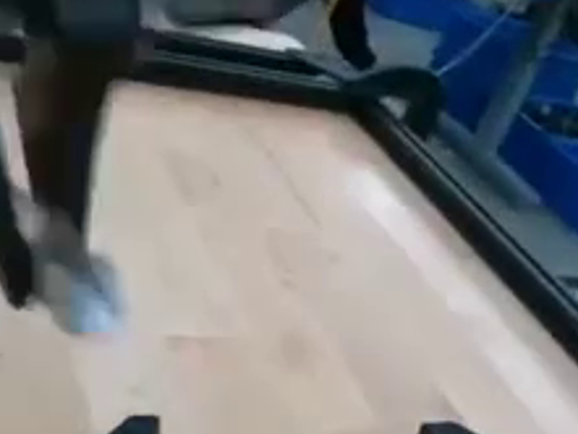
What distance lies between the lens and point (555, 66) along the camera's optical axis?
3.517 metres

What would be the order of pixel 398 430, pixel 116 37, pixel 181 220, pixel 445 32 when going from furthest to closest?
pixel 445 32, pixel 181 220, pixel 398 430, pixel 116 37

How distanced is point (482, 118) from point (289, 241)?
9.755 ft

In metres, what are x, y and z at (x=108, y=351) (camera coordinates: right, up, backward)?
(-0.082, -0.061, -0.372)

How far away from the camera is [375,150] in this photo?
27.66 inches

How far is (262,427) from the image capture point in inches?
14.29

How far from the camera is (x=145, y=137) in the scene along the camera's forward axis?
1.901 feet

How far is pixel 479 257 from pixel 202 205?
0.647ft

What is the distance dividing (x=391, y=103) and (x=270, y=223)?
0.269 metres

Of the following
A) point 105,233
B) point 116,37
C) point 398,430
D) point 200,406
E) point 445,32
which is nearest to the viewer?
point 116,37

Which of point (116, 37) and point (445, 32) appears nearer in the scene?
point (116, 37)

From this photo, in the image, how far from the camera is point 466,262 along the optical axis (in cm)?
57.4

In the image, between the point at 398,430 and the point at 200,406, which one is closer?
the point at 200,406

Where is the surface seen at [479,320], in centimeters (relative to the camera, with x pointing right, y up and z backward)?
(11.2, -6.2, -51.2)

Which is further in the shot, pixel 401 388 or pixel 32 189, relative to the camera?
pixel 401 388

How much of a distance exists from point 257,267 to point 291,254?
3.2 cm

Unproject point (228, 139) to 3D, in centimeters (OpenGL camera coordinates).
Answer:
(-4.5, 5.5, -62.2)

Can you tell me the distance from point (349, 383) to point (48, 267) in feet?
0.716

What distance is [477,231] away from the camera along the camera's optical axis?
600 millimetres

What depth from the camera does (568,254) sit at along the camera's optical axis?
2.924 meters

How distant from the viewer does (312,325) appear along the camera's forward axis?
1.461ft

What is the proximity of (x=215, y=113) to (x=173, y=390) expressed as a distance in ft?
1.094

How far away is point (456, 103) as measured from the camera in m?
3.570
